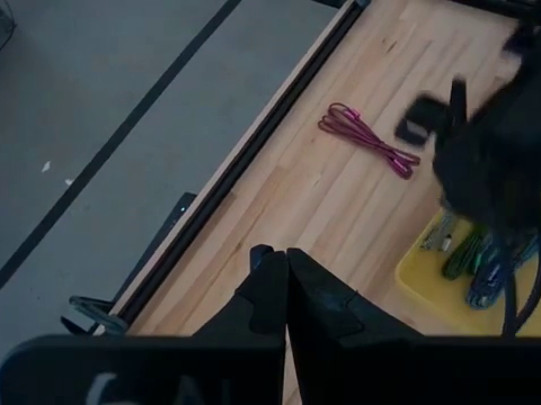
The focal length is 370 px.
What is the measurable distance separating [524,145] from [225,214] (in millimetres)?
412

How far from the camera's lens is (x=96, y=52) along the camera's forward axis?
1.93 metres

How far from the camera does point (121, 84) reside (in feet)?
5.95

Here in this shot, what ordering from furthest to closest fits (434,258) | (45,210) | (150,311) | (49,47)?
(49,47), (45,210), (150,311), (434,258)

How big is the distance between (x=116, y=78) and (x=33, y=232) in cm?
85.7

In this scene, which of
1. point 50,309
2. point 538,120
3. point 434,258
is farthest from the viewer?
point 50,309

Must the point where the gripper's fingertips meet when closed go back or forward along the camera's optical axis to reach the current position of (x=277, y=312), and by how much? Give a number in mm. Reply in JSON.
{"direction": "back", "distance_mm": 43}

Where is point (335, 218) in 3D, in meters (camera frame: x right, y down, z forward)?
(0.093, 0.024, 0.534)

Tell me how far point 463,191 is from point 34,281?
171.1cm

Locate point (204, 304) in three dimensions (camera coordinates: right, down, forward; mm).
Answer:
(-95, 146, 518)

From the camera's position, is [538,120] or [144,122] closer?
[538,120]

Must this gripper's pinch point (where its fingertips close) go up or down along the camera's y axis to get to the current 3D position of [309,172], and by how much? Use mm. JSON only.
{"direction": "up", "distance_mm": 66}

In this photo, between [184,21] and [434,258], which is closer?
[434,258]

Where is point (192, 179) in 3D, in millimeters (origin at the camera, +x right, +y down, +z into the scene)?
(-335, -98, 1546)

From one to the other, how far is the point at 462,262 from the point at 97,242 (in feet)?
4.70

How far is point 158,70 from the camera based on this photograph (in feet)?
5.92

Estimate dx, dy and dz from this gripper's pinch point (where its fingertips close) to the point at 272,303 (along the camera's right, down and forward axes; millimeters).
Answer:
(-5, -1, -40)

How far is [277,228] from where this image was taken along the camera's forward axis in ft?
1.78

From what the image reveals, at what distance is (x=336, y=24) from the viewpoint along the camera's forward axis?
2.130ft

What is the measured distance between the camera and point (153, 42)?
1883 millimetres

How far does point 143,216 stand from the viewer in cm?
152.2

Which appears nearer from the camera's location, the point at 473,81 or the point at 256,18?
the point at 473,81

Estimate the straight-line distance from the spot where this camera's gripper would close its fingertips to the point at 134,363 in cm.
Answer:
7.9

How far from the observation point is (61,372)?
0.03m

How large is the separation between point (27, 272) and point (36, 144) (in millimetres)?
654

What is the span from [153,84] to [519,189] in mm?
1794

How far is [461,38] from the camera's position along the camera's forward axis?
0.61m
